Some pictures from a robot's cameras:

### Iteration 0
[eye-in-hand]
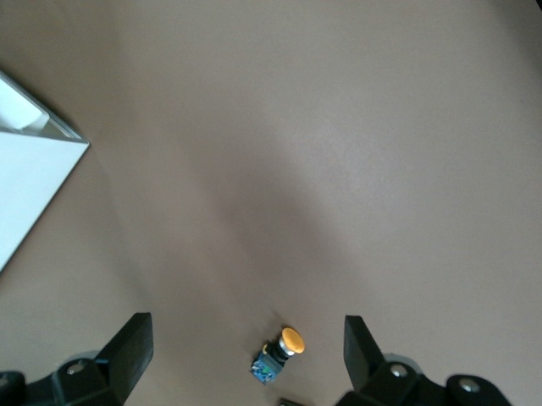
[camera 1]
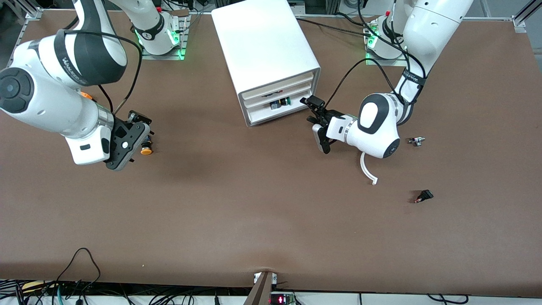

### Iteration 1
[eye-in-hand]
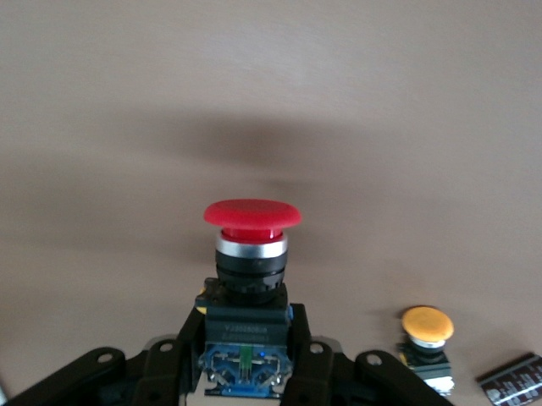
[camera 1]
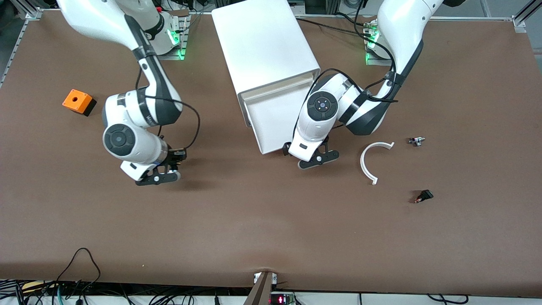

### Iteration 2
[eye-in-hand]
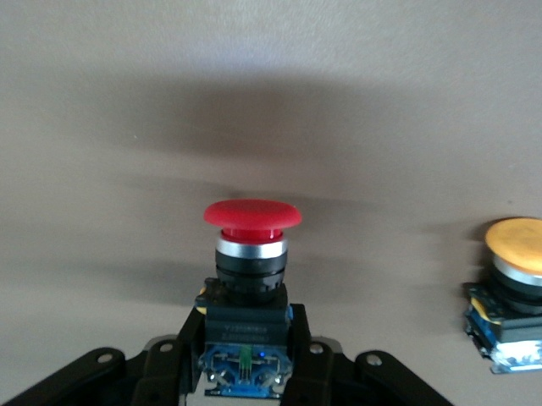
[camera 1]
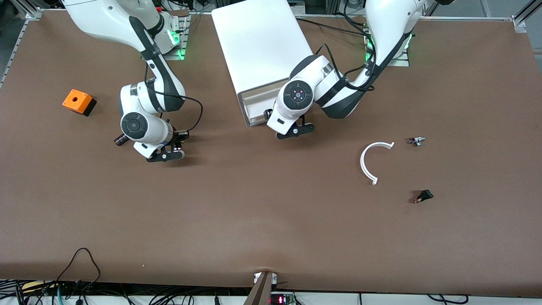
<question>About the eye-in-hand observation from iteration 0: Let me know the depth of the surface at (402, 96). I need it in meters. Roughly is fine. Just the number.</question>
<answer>0.42</answer>
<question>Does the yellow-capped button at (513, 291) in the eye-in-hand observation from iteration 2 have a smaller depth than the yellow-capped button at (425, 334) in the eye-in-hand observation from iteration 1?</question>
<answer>yes</answer>
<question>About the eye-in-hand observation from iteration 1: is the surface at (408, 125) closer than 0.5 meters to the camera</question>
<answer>yes</answer>
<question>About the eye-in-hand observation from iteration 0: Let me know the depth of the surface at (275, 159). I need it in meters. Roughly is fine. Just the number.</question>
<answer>0.45</answer>
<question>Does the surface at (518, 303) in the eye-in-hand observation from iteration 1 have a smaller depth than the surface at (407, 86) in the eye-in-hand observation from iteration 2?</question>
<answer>no</answer>
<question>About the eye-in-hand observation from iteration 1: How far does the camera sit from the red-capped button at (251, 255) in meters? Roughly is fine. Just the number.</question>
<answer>0.12</answer>
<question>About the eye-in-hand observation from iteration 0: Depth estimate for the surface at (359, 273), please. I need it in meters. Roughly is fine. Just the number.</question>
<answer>0.45</answer>
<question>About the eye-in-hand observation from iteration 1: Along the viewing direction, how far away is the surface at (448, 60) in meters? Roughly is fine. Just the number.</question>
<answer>0.23</answer>
